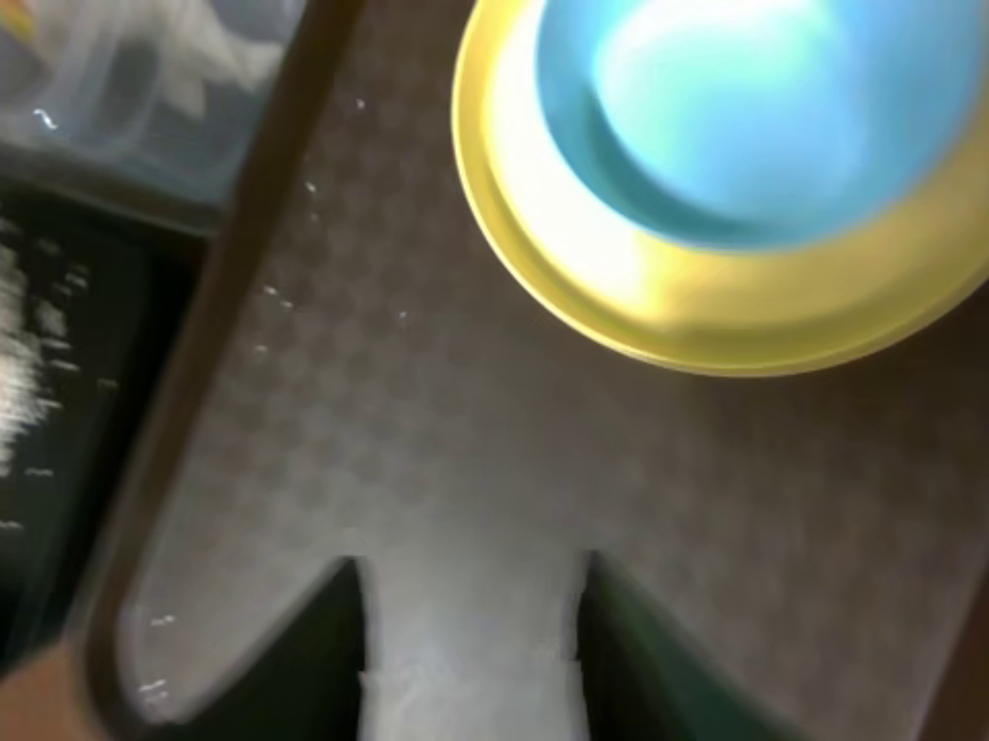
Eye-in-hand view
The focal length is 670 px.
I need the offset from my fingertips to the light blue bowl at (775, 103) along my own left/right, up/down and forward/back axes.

10.7cm to the right / 5.9cm up / 17.3cm forward

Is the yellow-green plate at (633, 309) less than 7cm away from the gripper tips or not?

no

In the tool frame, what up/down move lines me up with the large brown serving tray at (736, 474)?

5.5cm down

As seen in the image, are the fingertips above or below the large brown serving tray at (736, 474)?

below

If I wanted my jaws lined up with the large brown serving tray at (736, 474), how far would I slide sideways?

9.3cm to the right

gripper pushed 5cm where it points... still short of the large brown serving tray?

yes

